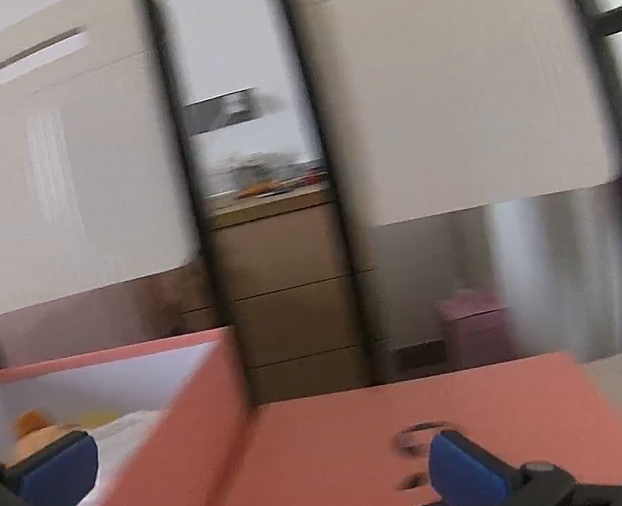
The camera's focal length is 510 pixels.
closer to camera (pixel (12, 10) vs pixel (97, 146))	pixel (97, 146)
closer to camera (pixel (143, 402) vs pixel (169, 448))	pixel (169, 448)
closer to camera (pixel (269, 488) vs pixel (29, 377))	pixel (269, 488)
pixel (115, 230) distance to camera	51.4 centimeters
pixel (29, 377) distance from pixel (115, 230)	19.9 centimeters
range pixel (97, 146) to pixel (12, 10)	125.5 centimeters
